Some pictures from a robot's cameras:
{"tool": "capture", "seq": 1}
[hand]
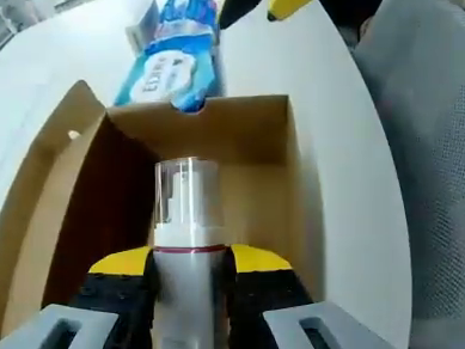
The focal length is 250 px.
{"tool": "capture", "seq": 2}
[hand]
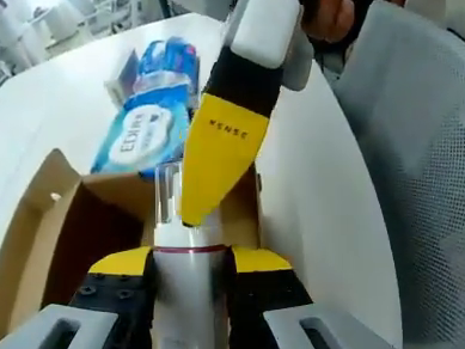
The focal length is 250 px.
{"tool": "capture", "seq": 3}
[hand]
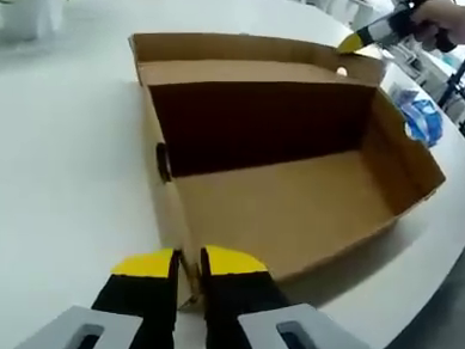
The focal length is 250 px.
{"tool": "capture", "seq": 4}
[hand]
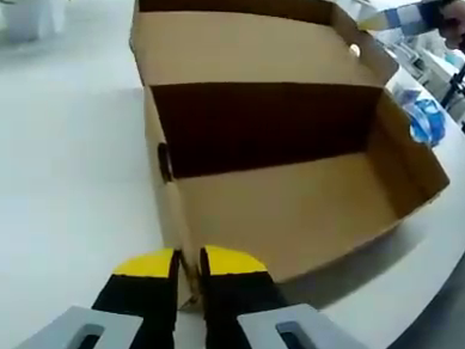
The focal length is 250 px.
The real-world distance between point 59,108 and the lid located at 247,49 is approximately 238 millimeters.
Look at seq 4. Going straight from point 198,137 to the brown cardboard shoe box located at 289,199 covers 104 millimeters.
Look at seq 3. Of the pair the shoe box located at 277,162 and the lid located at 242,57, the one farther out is the lid.
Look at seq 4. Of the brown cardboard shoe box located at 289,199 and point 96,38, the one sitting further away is point 96,38.
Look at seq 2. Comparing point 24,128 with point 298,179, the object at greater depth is point 24,128.
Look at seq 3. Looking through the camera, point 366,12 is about 3476 millimeters away.
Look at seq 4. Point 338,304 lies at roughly 200 millimeters from the camera.
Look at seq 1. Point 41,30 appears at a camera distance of 602 millimeters.
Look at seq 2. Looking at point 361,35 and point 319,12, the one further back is point 361,35.
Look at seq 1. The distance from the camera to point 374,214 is 213 millimeters.
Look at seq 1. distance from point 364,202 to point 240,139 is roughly 135 millimeters
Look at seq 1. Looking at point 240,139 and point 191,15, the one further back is point 191,15.
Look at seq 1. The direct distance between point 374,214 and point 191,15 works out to 368 millimeters.
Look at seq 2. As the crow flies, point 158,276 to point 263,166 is 203 millimeters.
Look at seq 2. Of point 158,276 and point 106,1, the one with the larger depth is point 106,1.
